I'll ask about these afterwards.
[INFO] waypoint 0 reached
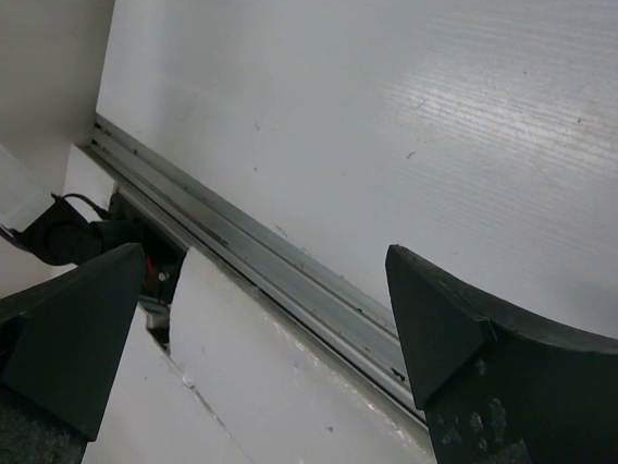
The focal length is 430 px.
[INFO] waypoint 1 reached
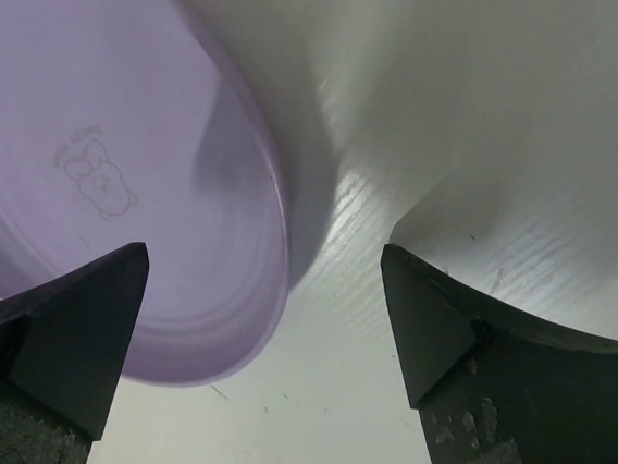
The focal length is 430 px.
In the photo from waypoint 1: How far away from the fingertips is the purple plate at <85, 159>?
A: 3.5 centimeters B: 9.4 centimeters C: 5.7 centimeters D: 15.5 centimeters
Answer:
B
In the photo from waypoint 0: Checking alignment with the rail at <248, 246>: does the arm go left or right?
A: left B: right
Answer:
A
